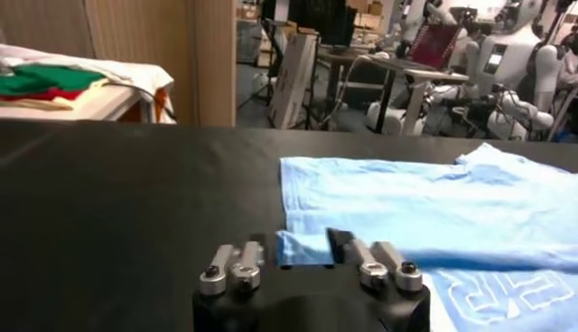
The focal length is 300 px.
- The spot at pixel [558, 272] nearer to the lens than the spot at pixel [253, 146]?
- Yes
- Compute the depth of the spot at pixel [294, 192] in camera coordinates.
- 365 mm
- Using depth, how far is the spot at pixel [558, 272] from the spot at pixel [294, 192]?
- 269 mm
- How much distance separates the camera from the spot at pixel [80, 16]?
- 1331 mm
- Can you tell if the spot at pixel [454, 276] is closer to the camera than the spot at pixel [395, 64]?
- Yes
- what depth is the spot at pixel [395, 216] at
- 342 mm
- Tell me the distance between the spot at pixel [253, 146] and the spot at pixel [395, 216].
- 242 mm
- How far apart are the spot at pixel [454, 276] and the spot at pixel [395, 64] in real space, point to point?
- 1611 mm
